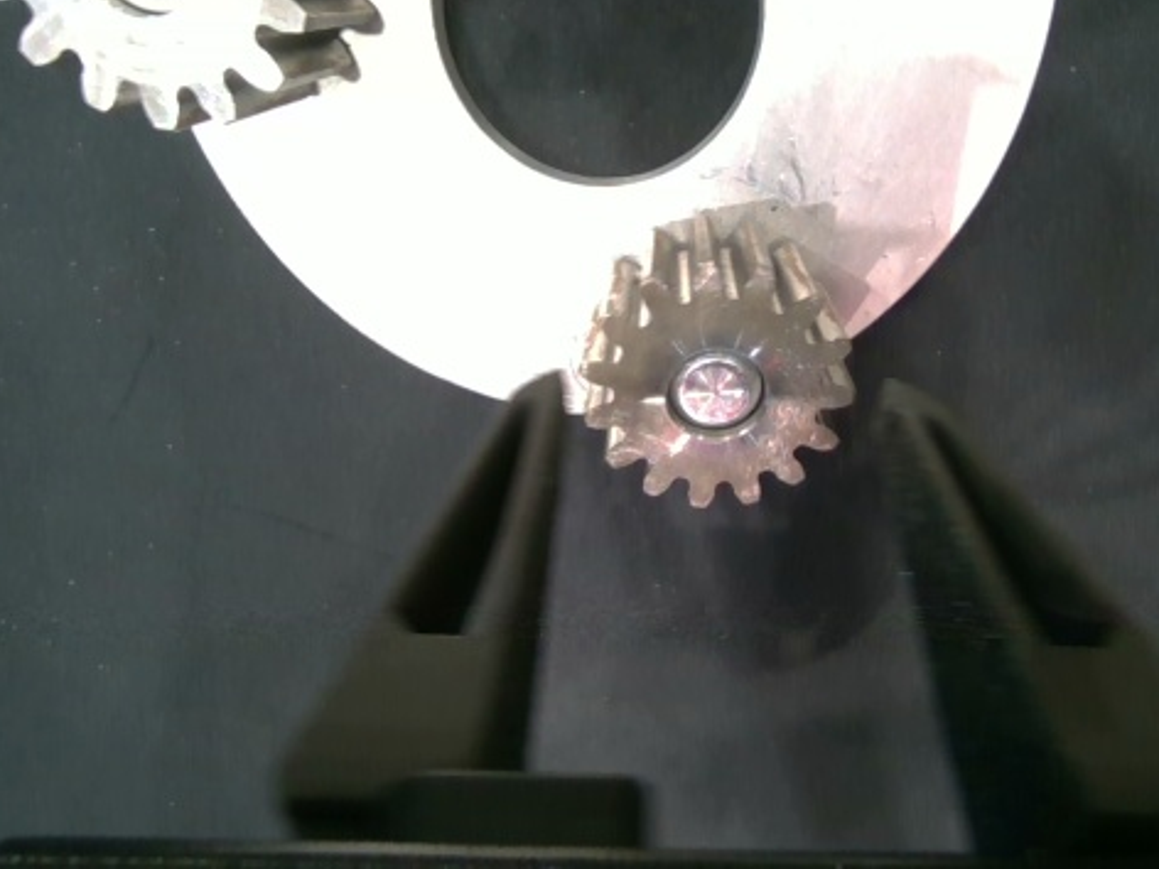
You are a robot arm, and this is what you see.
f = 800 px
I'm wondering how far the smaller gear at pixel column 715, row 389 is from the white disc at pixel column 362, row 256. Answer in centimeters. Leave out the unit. 7.2
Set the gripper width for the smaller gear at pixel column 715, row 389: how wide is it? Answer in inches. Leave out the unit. 1.4
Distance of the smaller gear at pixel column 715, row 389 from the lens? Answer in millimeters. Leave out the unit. 111
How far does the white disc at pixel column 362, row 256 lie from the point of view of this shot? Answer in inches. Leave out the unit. 5.5
